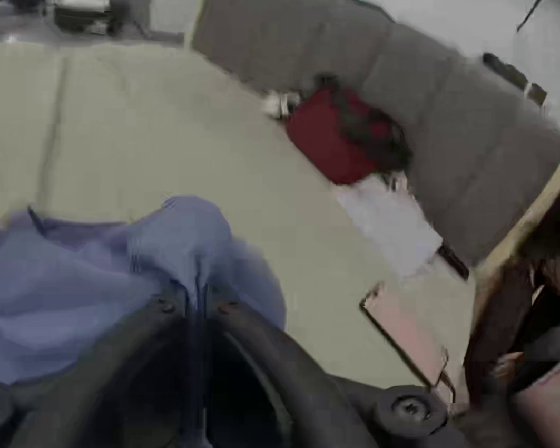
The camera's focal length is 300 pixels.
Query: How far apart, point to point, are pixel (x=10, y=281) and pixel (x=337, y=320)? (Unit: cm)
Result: Roughly 33.8 centimetres.
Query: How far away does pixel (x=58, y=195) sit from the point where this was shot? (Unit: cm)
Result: It's 27.2 centimetres away.
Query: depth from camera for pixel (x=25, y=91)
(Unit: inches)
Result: About 13.8 inches from the camera.
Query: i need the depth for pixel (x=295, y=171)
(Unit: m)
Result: Somewhere near 0.565 metres.
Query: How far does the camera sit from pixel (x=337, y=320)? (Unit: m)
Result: Looks like 0.357 metres.
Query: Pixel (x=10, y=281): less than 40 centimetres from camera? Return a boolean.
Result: True
